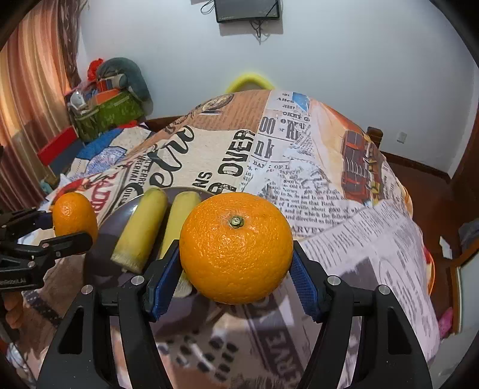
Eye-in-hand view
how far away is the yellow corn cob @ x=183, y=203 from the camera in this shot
19.6 cm.

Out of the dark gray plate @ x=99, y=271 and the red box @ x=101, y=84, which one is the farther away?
The red box.

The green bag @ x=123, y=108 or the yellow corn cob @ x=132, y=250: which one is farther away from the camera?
The green bag.

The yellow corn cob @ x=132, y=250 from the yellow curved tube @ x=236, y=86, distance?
128.5 cm.

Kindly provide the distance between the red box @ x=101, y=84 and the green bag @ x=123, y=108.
32.0 cm.

